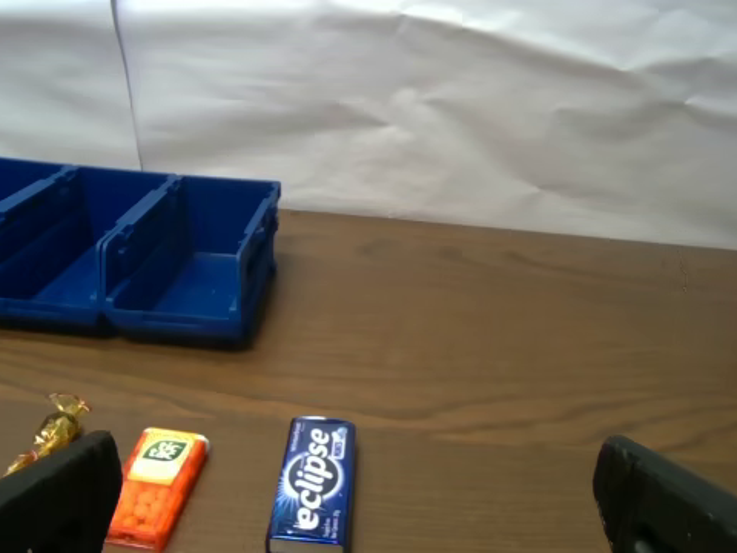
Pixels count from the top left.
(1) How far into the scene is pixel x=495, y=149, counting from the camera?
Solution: 57.2 cm
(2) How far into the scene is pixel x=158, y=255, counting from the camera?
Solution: 42.0 cm
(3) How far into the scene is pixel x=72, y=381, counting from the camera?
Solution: 33.7 cm
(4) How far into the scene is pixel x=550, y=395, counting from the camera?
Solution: 37.0 cm
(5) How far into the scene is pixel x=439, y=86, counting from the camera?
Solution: 53.9 cm
